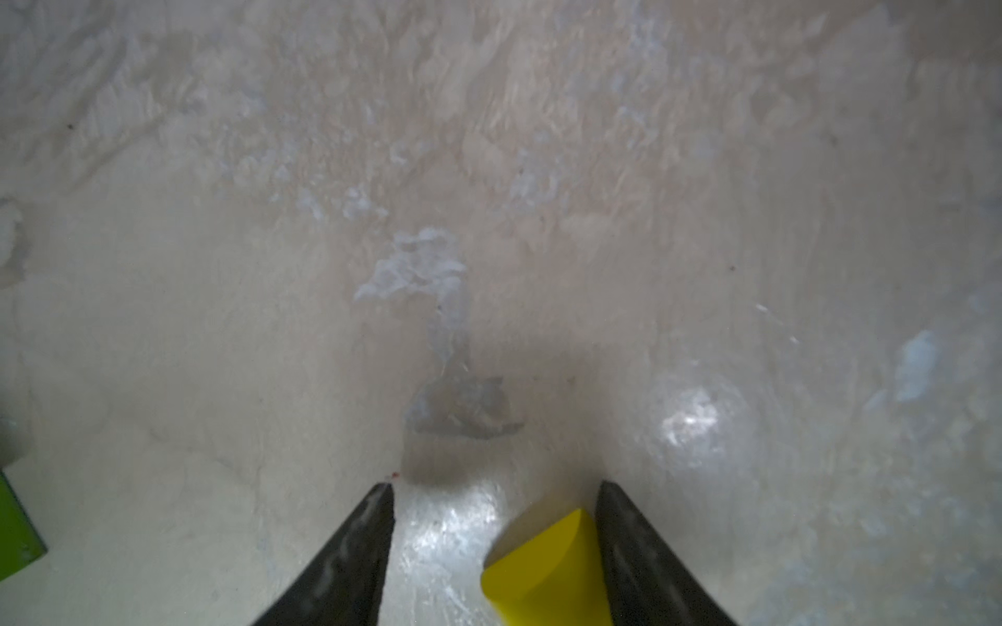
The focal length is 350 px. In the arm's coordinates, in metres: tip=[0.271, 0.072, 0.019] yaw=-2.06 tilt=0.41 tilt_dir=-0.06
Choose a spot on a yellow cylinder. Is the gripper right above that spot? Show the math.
Yellow cylinder: pixel (547, 563)
Going straight down, the gripper lands at: (496, 492)
Error right in the image ≈ 0.015 m
Error up in the image ≈ -0.009 m
Image right, in the arm's axes = (cos(yaw), sin(yaw)) = (cos(-2.06), sin(-2.06)) = (-0.470, -0.883)
Image up, in the arm's axes = (-sin(yaw), cos(yaw)) = (0.883, -0.470)
Move = error right × image right + error up × image up = 0.015 × (-0.470, -0.883) + (-0.009) × (0.883, -0.470) = (-0.015, -0.009) m
Target = tip + move = (0.271, 0.072) + (-0.015, -0.009) = (0.256, 0.063) m
Distance to move = √((-0.015)² + (-0.009)²) = 0.017 m
Lined up (within 0.02 m)? 0.017 < 0.02, so yes
